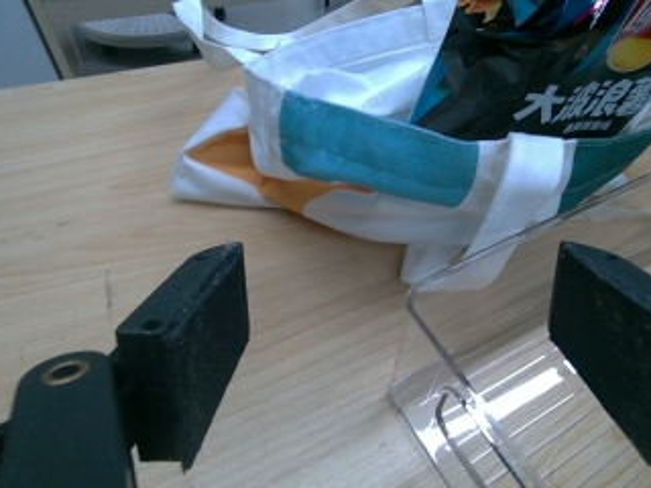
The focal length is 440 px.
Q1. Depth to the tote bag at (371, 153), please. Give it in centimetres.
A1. roughly 19 centimetres

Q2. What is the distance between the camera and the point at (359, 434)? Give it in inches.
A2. roughly 8 inches

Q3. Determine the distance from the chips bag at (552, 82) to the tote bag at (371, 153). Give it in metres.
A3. roughly 0.09 metres

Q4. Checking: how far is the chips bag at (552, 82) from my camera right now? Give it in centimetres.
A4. roughly 20 centimetres

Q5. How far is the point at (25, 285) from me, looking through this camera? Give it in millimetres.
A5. roughly 263 millimetres

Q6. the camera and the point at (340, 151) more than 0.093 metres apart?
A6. yes

